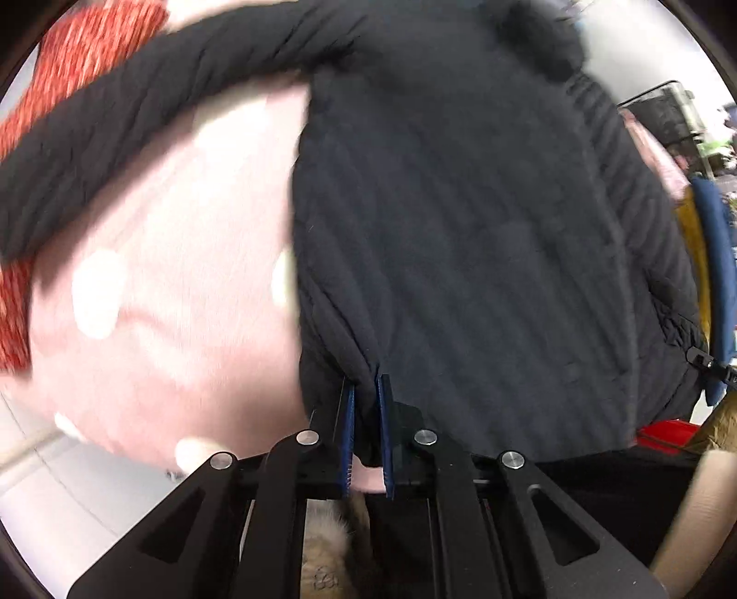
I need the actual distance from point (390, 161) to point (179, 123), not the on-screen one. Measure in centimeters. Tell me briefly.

The direct distance between point (390, 161) and point (179, 123) works out to 14.0 cm.

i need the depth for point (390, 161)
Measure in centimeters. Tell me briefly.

Point (390, 161) sits 13.0 cm from the camera.

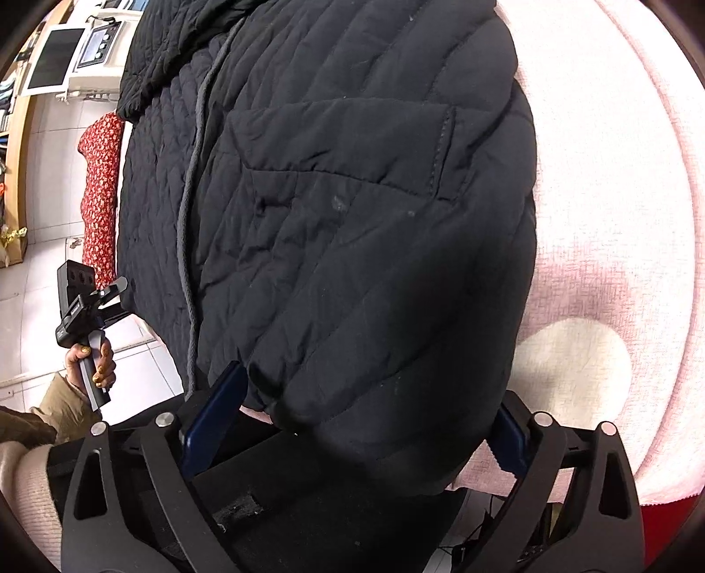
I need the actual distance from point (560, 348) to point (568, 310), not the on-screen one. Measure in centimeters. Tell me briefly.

The direct distance between point (560, 348) and point (568, 310) works out to 1.5 cm.

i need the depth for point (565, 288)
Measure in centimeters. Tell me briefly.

Point (565, 288) sits 7.2 cm from the camera.

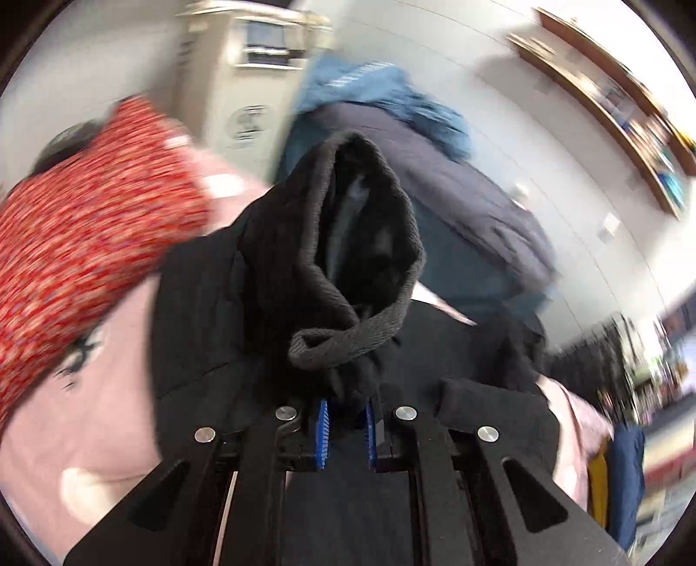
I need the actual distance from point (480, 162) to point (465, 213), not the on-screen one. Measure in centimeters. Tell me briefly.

The direct distance between point (480, 162) and point (465, 213) works out to 74.1 cm.

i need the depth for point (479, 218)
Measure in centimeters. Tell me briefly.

Point (479, 218) sits 76.2 cm from the camera.

